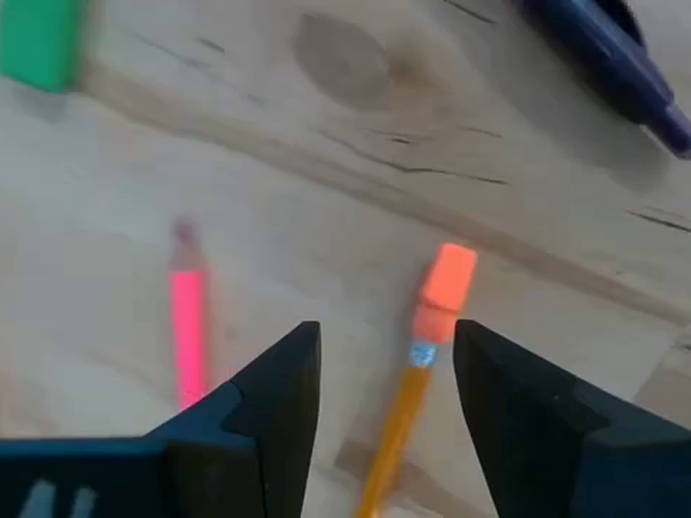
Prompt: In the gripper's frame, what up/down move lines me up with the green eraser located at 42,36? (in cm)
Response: up 6.8 cm

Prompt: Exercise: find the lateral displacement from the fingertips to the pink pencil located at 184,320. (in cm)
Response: left 5.9 cm

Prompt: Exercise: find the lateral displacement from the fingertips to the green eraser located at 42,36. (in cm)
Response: left 8.9 cm

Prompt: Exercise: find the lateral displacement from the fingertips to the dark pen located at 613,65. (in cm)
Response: right 4.3 cm

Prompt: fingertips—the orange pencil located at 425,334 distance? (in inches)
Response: 0.7 in

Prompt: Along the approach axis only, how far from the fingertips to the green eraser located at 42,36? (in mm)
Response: 36 mm

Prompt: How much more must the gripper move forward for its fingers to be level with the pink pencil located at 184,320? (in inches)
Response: 1.1 in

